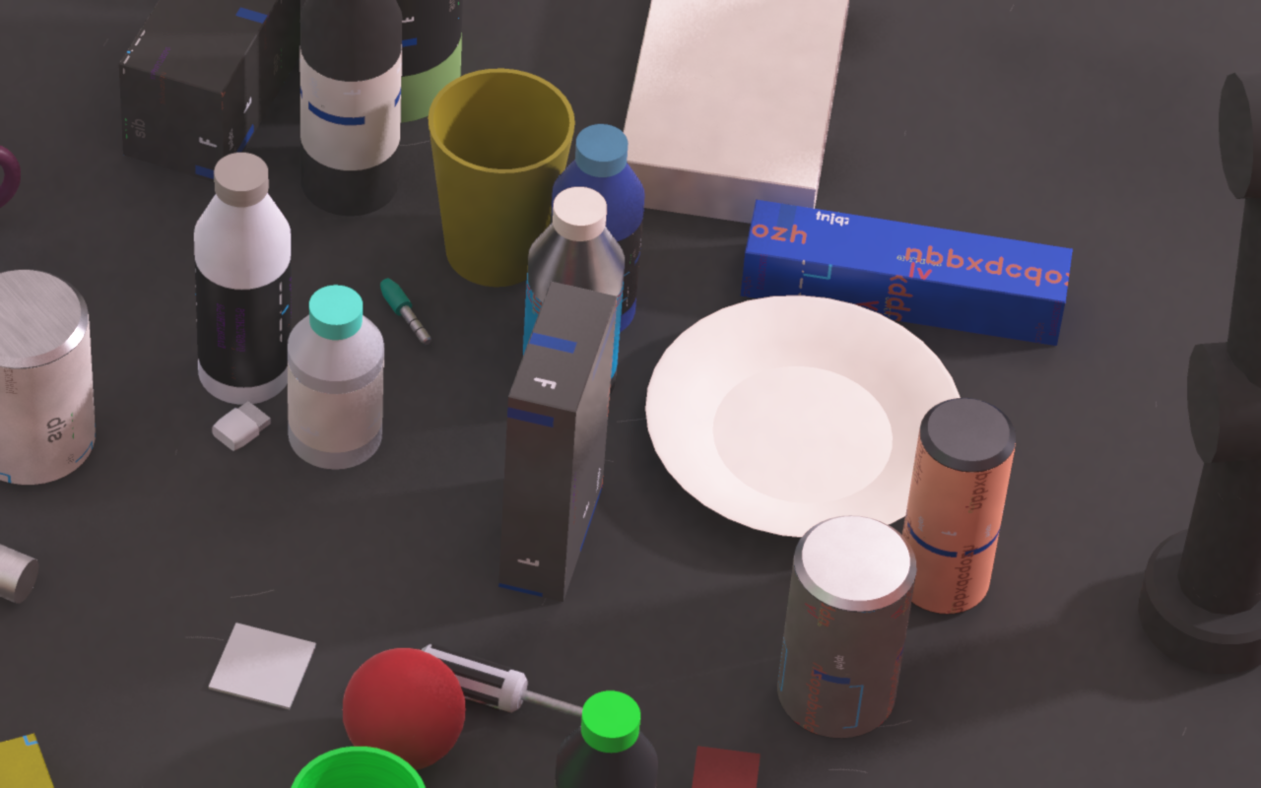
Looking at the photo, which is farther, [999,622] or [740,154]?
[740,154]

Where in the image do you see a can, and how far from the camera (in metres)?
[958,501], 2.406 metres

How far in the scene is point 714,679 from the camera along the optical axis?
244.7cm

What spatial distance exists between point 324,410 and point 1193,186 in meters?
0.59

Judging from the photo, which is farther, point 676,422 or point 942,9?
point 942,9

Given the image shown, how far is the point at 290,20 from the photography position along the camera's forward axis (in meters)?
2.71

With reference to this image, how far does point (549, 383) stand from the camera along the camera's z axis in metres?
2.37

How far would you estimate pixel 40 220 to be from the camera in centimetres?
264.8

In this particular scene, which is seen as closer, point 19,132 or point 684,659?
point 684,659

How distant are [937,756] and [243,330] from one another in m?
0.47

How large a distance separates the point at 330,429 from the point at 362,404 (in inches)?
1.00

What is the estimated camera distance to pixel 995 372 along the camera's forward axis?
2.61m

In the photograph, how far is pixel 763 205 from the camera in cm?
263.4

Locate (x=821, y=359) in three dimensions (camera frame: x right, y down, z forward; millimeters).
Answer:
(113, -21, 2600)

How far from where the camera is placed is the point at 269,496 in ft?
8.26

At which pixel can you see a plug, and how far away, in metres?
(403, 308), 2.606 metres

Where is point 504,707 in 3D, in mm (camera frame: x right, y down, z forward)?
(-69, 173, 2413)

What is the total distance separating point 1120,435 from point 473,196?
40.6cm

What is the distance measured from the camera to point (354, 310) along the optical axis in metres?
2.46
